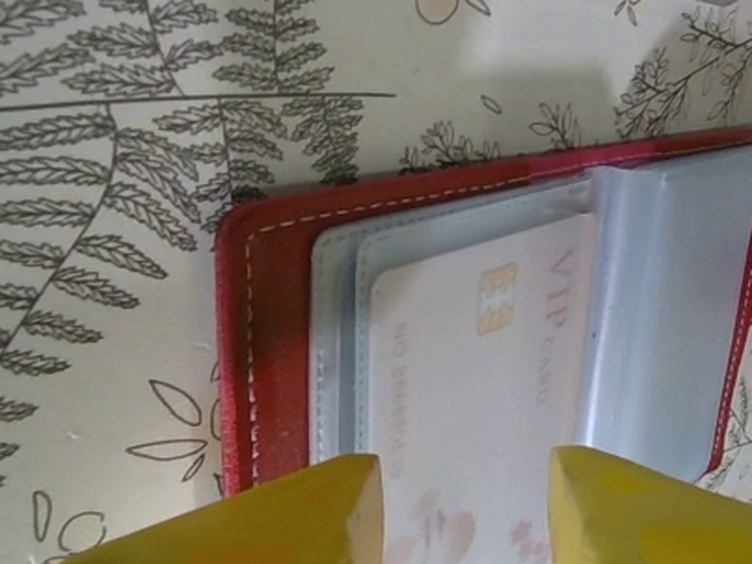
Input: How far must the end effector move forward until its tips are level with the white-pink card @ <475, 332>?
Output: 3 centimeters along the approach axis.
